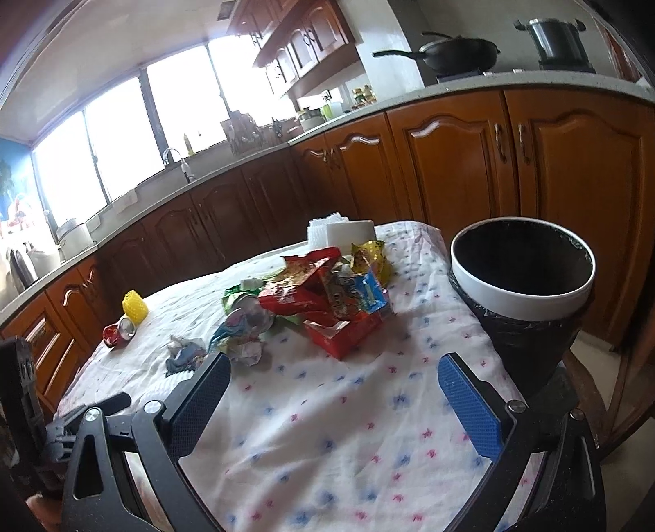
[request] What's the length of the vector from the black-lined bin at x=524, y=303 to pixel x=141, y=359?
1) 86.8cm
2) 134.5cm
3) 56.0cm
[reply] 3
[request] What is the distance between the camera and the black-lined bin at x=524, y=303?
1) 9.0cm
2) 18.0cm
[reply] 2
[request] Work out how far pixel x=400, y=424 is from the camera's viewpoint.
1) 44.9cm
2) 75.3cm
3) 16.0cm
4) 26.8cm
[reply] 3
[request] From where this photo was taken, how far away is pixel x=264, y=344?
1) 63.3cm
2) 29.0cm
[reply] 2
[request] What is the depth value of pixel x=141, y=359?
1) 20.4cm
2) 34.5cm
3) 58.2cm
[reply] 2
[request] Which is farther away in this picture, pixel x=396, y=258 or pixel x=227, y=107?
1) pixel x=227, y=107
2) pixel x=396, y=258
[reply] 1
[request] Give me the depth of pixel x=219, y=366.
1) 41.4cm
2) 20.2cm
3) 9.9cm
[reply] 3
